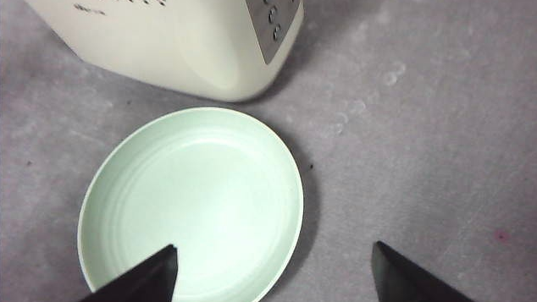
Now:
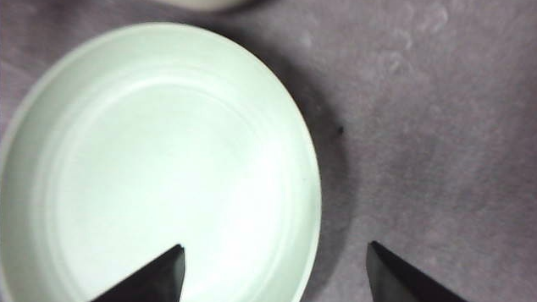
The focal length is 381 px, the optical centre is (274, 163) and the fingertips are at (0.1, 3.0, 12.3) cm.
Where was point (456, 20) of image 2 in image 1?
[370, 107]
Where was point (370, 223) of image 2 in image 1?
[332, 217]
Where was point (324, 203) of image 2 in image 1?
[304, 205]
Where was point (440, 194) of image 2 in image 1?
[370, 197]
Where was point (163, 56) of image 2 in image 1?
[203, 125]
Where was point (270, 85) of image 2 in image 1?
[271, 138]
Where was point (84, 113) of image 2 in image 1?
[146, 163]
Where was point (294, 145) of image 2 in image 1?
[285, 171]
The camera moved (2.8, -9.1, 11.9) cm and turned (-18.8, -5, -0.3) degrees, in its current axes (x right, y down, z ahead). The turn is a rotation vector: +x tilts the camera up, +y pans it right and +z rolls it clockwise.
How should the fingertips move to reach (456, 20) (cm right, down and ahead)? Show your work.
Match in image 1: (370, 107)
Lens distortion: small
With the camera's turn undone = (370, 107) rotated by (18.8, 5, 0.3) degrees = (420, -36)
Disparity in y = -36 − 20 = -56 px
Pixels from centre = -36 − 163 = -199 px
Depth = (focal length × move down − pixels from centre × move ahead) ÷ disparity = (381 × (-9.1) − (-199) × 11.9) ÷ (-56) = (-3467.1 − (-2368.1)) ÷ (-56) = -1099 ÷ (-56) = 19.6 cm
Right of the camera = (x − centre x) × depth ÷ focal length = (456 − 274) × 19.6 ÷ 381 = 9.4 cm
Down from the camera = (y − centre y) × depth ÷ focal length = (20 − 163) × 19.6 ÷ 381 = -7.4 cm
Offset = (right, down, depth) − fingertips = (9.4, -7.4, 19.6) − (0.1, 3.0, 12.3) = (9.3, -10.4, 7.3) cm
Between the fingers? no
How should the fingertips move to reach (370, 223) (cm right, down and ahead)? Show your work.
Match in image 1: (332, 217)
Lens distortion: small
With the camera's turn undone = (332, 217) rotated by (18.8, 5, 0.3) degrees = (367, 91)
Disparity in y = 91 − 223 = -132 px
Pixels from centre = 91 − 163 = -72 px
Depth = (focal length × move down − pixels from centre × move ahead) ÷ disparity = (381 × (-9.1) − (-72) × 11.9) ÷ (-132) = (-3467.1 − (-856.8)) ÷ (-132) = -2610.3 ÷ (-132) = 19.8 cm
Right of the camera = (x − centre x) × depth ÷ focal length = (370 − 274) × 19.8 ÷ 381 = 5.0 cm
Down from the camera = (y − centre y) × depth ÷ focal length = (223 − 163) × 19.8 ÷ 381 = 3.1 cm
Offset = (right, down, depth) − fingertips = (5.0, 3.1, 19.8) − (0.1, 3.0, 12.3) = (4.9, 0.1, 7.5) cm
Between the fingers? no
